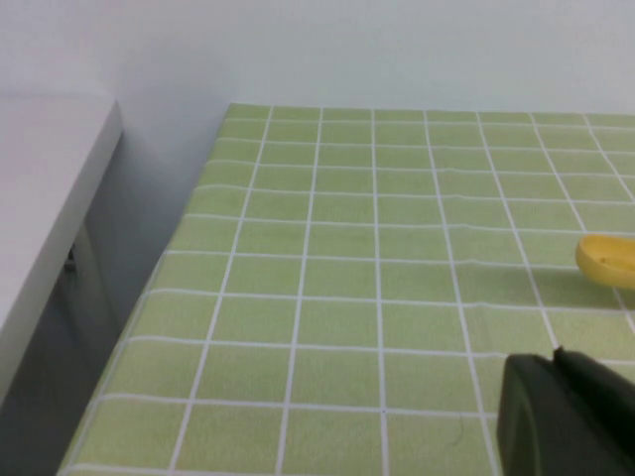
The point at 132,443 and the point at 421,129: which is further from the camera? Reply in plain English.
Of the point at 132,443 and the point at 421,129, the one with the larger depth is the point at 421,129.
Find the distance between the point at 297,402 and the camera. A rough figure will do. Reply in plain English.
The depth of the point at 297,402 is 31cm.
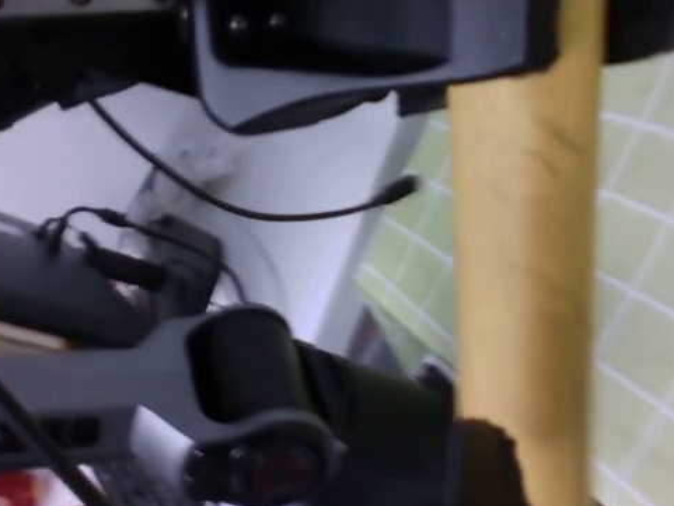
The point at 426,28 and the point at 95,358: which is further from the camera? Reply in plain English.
Of the point at 426,28 and the point at 95,358, the one with the larger depth is the point at 95,358.
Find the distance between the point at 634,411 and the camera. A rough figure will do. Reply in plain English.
The depth of the point at 634,411 is 40cm.
